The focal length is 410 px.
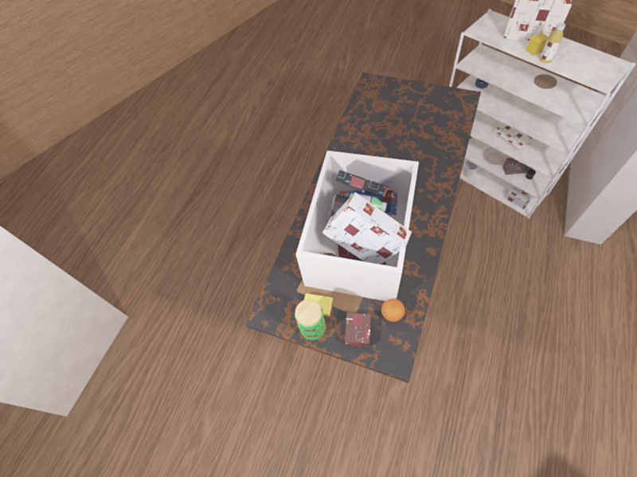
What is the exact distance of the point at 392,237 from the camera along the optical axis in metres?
1.144

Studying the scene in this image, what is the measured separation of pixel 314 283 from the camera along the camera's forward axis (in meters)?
1.316

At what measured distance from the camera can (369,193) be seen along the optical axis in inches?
54.14

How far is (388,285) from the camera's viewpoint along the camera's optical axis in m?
1.194

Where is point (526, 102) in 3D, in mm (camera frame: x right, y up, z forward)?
(1070, 702, 2092)

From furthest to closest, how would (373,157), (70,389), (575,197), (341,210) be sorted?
(575,197) > (70,389) > (373,157) > (341,210)

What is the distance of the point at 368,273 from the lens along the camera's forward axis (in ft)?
3.801

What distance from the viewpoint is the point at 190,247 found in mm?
2444

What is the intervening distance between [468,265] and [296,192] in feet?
3.666

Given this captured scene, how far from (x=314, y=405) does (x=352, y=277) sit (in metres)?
0.996

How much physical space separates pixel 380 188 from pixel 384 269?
288 mm

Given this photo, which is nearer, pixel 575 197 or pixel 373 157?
pixel 373 157

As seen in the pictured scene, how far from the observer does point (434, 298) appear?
215.4cm

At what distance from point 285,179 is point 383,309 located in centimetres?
159.1

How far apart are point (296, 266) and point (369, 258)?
10.68 inches

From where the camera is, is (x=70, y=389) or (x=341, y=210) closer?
(x=341, y=210)

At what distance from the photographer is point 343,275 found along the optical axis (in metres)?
1.212

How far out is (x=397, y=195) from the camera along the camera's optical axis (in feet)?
4.771

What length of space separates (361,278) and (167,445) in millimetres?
1377

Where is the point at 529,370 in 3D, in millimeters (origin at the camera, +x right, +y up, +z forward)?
(1001, -626, 1934)

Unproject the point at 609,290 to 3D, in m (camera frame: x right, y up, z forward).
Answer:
(1.500, -0.269, 2.097)

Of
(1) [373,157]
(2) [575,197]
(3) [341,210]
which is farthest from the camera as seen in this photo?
(2) [575,197]

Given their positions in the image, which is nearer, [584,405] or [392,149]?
[392,149]
